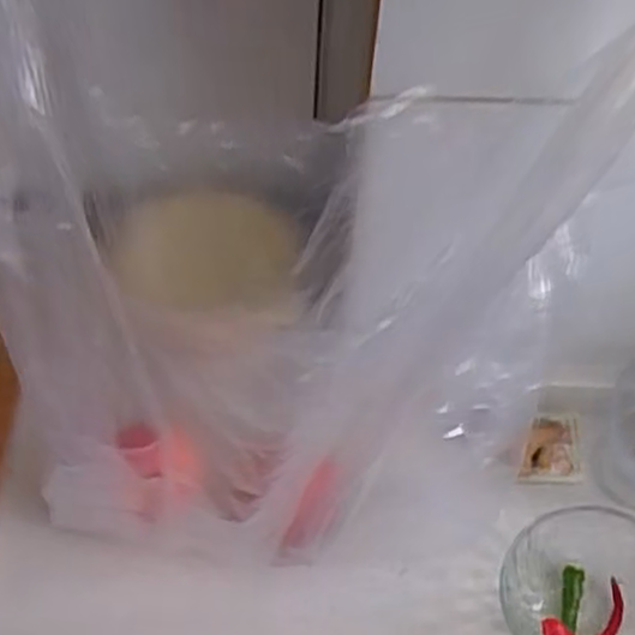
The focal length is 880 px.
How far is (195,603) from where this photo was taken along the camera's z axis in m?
0.58

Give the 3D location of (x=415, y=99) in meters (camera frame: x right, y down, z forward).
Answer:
(0.044, -0.097, 0.413)

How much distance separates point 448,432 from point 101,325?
20.5 cm

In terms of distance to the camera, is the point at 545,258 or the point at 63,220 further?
the point at 545,258

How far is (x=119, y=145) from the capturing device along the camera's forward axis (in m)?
0.40

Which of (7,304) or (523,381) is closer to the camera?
(7,304)

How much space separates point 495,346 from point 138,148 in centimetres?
19.9

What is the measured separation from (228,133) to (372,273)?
11.7cm

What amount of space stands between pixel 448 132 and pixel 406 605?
31.7 centimetres

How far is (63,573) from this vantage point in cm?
58.0

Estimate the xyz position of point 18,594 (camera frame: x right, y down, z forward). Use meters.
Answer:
(-0.201, 0.186, 0.570)

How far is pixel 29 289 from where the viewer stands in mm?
350

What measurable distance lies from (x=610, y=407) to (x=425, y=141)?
317 mm

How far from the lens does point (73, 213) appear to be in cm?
32.6

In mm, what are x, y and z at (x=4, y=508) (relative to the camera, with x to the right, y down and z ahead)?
(-212, 129, 581)

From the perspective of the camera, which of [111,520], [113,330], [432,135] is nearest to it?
[113,330]

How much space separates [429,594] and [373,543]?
51mm

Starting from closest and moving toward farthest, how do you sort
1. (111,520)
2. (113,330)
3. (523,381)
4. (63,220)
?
(63,220) → (113,330) → (523,381) → (111,520)

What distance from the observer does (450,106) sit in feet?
1.41

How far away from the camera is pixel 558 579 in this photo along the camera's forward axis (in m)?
0.60

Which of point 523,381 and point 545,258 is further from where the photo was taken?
point 523,381

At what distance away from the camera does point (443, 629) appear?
22.49 inches

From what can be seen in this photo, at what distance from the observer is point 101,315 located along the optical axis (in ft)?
1.20
